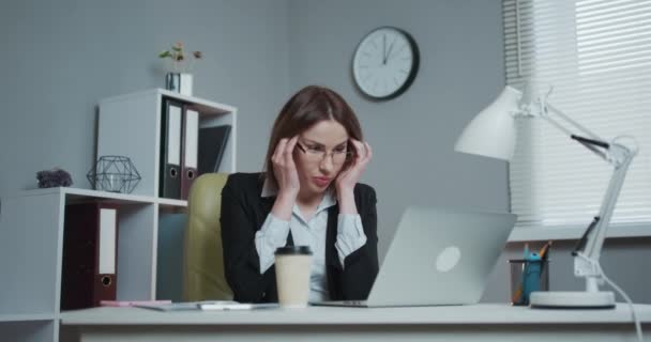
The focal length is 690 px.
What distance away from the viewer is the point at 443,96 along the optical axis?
334 cm

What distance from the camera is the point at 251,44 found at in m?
3.66

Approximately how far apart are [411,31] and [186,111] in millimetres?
1309

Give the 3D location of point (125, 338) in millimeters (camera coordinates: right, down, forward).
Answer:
(-286, 240, 987)

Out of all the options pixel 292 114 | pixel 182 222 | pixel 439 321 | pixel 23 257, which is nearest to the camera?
pixel 439 321

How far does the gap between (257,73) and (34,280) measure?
71.9 inches

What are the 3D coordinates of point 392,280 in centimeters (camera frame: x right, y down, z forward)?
(11, 18, 111)

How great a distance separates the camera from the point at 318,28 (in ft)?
12.5

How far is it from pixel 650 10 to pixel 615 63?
25cm

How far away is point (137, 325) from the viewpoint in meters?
0.98

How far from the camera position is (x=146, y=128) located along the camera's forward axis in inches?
103

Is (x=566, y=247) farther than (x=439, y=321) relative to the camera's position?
Yes

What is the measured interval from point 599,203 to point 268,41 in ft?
6.26

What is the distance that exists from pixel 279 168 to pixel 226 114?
134cm

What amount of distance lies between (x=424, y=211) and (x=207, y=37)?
2.49 m

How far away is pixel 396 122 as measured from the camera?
3463 millimetres

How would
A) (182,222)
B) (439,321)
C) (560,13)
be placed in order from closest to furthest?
(439,321)
(182,222)
(560,13)

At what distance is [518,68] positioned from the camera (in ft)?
10.3

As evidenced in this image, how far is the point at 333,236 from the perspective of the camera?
1803 millimetres

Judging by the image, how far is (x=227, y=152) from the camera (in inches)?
117

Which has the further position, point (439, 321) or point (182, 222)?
point (182, 222)

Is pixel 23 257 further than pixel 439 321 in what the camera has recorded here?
Yes

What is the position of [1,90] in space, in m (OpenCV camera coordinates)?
(-1.13, -0.28, 2.40)
